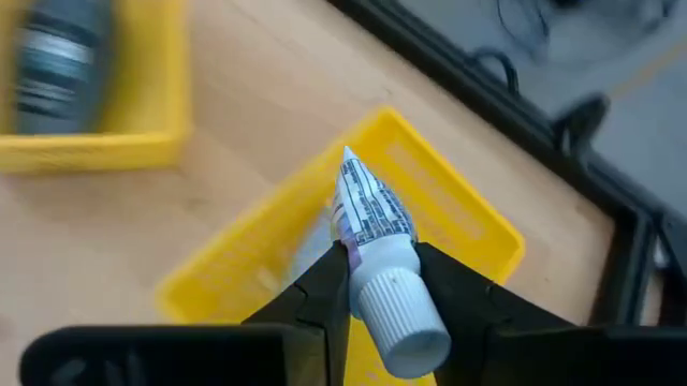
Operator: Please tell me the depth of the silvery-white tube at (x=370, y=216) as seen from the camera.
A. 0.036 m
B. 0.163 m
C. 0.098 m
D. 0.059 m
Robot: C.
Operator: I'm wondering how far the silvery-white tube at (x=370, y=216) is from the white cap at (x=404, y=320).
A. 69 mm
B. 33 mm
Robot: B.
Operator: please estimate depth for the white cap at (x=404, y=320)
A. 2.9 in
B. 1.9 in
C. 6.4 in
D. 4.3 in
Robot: A.
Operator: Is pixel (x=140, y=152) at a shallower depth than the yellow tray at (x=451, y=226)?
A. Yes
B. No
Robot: A.
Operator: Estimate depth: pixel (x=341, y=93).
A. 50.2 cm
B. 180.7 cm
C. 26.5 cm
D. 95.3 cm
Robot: C.
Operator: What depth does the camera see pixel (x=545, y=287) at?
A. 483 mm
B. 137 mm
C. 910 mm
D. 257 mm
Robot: D.
